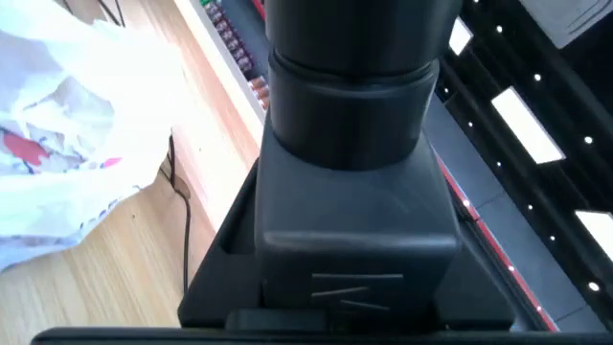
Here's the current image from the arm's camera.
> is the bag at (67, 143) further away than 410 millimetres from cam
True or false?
false
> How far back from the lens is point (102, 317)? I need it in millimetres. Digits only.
257
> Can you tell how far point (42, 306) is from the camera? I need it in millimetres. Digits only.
222
